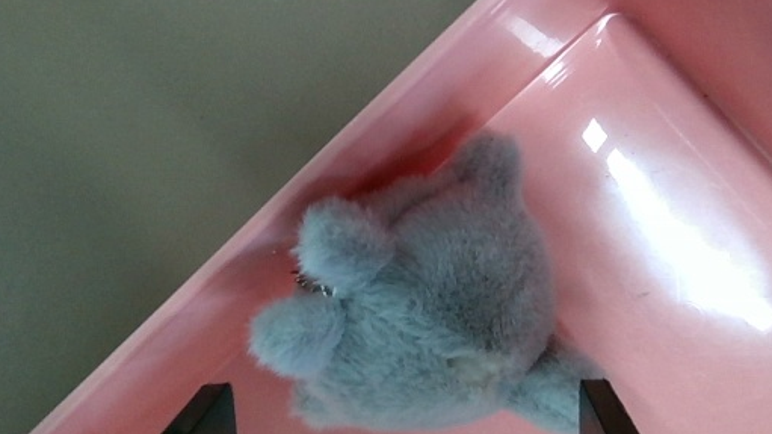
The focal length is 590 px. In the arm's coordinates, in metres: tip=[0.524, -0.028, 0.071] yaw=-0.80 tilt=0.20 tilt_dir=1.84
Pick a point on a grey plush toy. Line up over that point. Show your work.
Grey plush toy: pixel (428, 306)
Going straight down, the gripper lands at: (409, 389)
Error right in the picture ~ 0.006 m
Error up in the picture ~ 0.025 m
Picture right, in the arm's axes = (cos(yaw), sin(yaw)) = (cos(-0.80), sin(-0.80)) = (0.697, -0.717)
Picture up, in the arm's axes = (-sin(yaw), cos(yaw)) = (0.717, 0.697)
Move = error right * picture right + error up * picture up = 0.006 * (0.697, -0.717) + 0.025 * (0.717, 0.697) = (0.022, 0.013) m
Target = tip + move = (0.524, -0.028) + (0.022, 0.013) = (0.546, -0.015) m
Length of the move = sqrt(0.022**2 + 0.013**2) = 0.026 m
Lined up to begin with (within 0.02 m)? 0.026 >= 0.02, so no
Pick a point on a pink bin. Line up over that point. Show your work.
Pink bin: pixel (715, 164)
Going straight down, the gripper lands at: (409, 389)
Error right in the picture ~ 0.102 m
Error up in the picture ~ 0.063 m
Picture right, in the arm's axes = (cos(yaw), sin(yaw)) = (cos(-0.80), sin(-0.80)) = (0.697, -0.717)
Picture up, in the arm's axes = (-sin(yaw), cos(yaw)) = (0.717, 0.697)
Move = error right * picture right + error up * picture up = 0.102 * (0.697, -0.717) + 0.063 * (0.717, 0.697) = (0.116, -0.029) m
Target = tip + move = (0.524, -0.028) + (0.116, -0.029) = (0.640, -0.057) m
Length of the move = sqrt(0.116**2 + (-0.029)**2) = 0.120 m
Lined up to begin with (within 0.02 m)? 0.120 >= 0.02, so no
